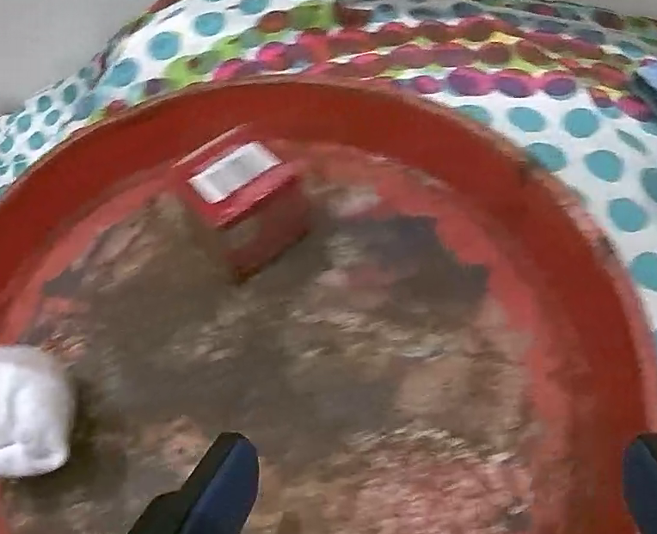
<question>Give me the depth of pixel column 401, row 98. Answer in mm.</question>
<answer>It's about 255 millimeters away.</answer>
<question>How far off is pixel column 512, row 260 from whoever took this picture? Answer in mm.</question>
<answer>Around 237 millimeters.</answer>
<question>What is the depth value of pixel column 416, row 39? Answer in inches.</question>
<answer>Roughly 13.9 inches.</answer>
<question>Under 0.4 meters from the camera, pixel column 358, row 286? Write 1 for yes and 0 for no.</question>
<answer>1</answer>
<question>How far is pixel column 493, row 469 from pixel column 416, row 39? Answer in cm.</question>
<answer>29.6 centimeters</answer>
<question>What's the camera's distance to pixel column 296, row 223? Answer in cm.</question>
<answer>Roughly 24.3 centimeters from the viewpoint.</answer>
